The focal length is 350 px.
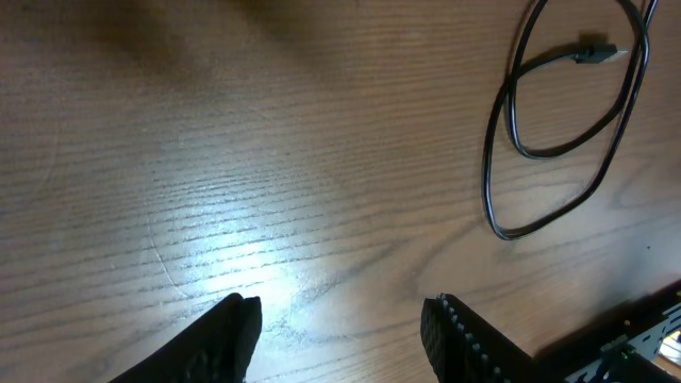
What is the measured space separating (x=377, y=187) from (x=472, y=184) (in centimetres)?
7.8

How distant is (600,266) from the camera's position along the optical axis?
1.184ft

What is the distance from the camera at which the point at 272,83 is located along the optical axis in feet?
0.545

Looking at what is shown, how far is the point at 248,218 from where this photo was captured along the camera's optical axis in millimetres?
185

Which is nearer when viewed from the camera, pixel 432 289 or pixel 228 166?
pixel 228 166

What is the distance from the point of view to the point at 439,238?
0.817 ft

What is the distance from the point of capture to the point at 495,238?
10.81 inches

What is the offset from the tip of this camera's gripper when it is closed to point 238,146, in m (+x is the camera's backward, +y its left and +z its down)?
(-0.075, 0.050, -0.056)

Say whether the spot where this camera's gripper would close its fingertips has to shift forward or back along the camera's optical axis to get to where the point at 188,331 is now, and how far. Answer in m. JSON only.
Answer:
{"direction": "back", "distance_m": 0.024}

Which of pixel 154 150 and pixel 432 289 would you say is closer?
pixel 154 150

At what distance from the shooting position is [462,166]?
0.767 feet

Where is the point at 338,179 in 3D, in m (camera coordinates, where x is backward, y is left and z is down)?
(-0.199, 0.002, -0.007)

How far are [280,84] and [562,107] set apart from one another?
0.696ft

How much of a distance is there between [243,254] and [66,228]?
80 mm

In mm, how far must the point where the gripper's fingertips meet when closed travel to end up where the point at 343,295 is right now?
140

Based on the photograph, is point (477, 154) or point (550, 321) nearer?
point (477, 154)

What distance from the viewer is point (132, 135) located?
0.491 feet

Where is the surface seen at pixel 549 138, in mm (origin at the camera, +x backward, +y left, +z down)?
(-260, -156, -40)

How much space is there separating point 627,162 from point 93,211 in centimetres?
40.8

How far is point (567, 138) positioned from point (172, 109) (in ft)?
0.909

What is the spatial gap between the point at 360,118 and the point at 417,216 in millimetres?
82

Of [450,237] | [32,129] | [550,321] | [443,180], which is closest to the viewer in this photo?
[32,129]

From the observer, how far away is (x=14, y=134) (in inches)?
5.26

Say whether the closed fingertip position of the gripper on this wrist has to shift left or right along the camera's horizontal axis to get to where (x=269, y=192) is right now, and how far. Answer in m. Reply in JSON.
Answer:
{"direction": "left", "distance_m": 0.038}

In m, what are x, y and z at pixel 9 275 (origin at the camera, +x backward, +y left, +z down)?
(-0.149, 0.145, 0.036)

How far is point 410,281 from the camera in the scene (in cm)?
25.2

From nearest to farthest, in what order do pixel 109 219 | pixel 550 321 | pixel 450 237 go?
pixel 109 219, pixel 450 237, pixel 550 321
